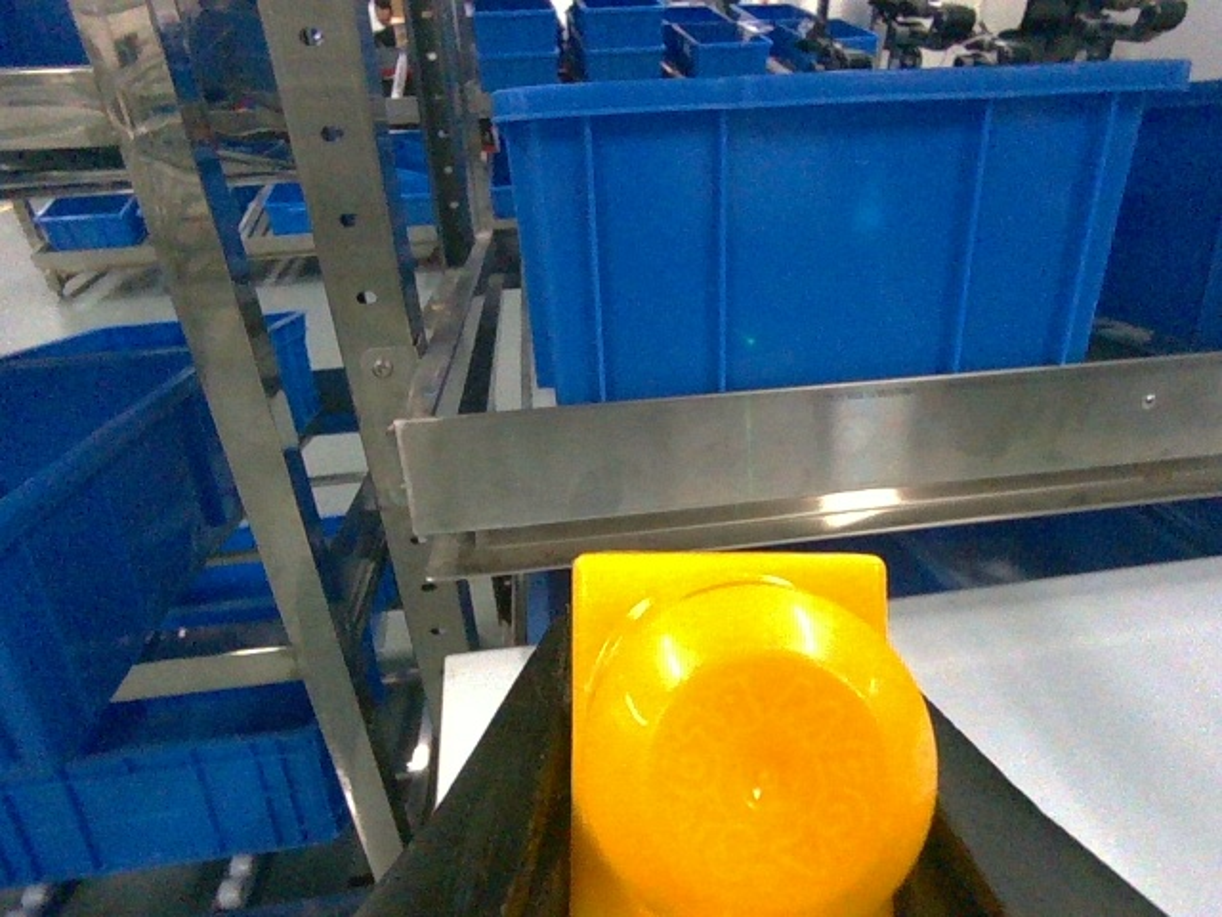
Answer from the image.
From the image, the width of the large blue bin at [842, 228] is estimated at 15.4 cm.
The distance between the lens and the large blue bin at [842, 228] is 39.0 cm.
At full length, the large blue bin at [842, 228] measures close to 31.4 cm.
The distance separating the large blue bin at [842, 228] and the yellow block at [757, 759] is roughly 37.7 cm.
Relative to the camera, the yellow block sits at a depth of 6.1 cm.
